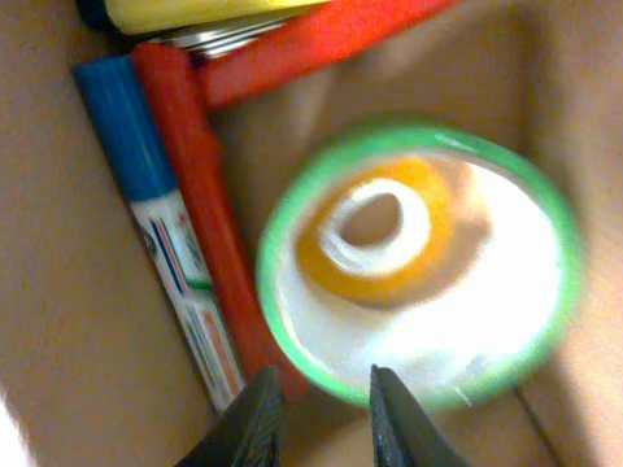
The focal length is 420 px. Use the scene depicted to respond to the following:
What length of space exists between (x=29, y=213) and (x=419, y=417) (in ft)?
0.291

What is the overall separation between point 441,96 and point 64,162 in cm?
11.7

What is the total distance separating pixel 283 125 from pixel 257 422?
107 mm

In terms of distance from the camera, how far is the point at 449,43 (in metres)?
0.136

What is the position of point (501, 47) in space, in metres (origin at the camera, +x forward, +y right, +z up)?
(0.137, 0.063, 0.062)

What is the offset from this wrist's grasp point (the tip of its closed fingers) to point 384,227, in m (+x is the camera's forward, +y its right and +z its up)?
(0.059, 0.024, 0.037)

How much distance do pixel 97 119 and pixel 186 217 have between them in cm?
3.5

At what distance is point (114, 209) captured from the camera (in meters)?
0.120

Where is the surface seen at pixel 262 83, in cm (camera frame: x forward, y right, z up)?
(12.7, -1.4, 4.5)

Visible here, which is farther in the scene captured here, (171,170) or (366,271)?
(366,271)

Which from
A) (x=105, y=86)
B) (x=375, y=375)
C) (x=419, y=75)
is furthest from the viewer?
(x=419, y=75)

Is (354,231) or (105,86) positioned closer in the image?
(105,86)

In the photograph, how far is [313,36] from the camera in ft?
0.397

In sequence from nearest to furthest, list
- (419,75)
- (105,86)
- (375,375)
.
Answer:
(375,375), (105,86), (419,75)

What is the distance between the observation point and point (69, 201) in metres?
0.103

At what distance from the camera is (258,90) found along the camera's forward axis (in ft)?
0.422

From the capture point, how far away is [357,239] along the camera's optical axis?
156mm

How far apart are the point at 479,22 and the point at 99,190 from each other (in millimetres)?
126

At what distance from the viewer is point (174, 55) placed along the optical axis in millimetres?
118

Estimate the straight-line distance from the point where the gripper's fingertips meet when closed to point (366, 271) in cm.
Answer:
6.8

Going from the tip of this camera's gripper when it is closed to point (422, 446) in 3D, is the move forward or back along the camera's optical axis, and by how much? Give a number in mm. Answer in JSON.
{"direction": "back", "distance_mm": 35}

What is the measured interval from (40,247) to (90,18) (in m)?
0.066

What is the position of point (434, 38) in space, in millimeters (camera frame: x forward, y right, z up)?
(135, 40, 64)

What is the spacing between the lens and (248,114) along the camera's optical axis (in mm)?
148

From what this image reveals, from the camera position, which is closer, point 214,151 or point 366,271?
point 214,151

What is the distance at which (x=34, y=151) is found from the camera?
0.096 m

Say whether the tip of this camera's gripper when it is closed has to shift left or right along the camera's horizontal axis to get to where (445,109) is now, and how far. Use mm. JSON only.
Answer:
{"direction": "right", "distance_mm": 44}
